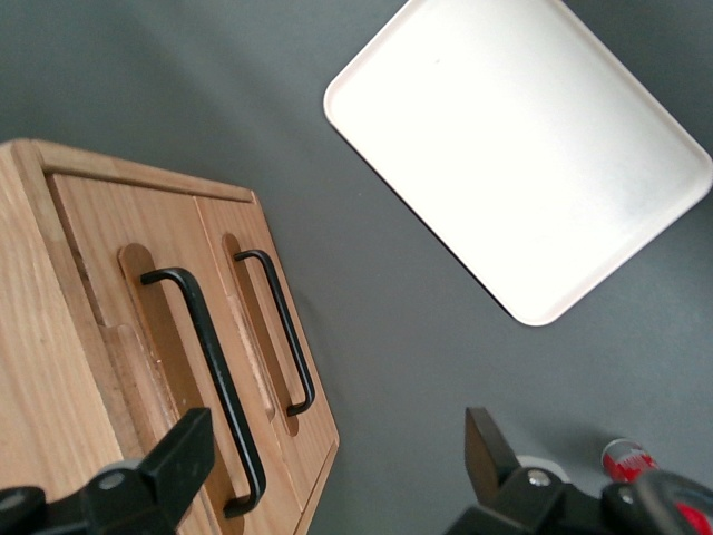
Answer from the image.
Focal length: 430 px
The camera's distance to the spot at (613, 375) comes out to 50.7 cm.
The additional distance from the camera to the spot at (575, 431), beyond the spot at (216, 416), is 21.3 cm.
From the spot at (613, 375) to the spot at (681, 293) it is 12.0 cm.
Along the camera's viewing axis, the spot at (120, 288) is 25.7 cm out.
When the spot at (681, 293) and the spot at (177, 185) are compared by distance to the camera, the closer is the spot at (177, 185).
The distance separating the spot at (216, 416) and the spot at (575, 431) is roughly 43.4 cm.
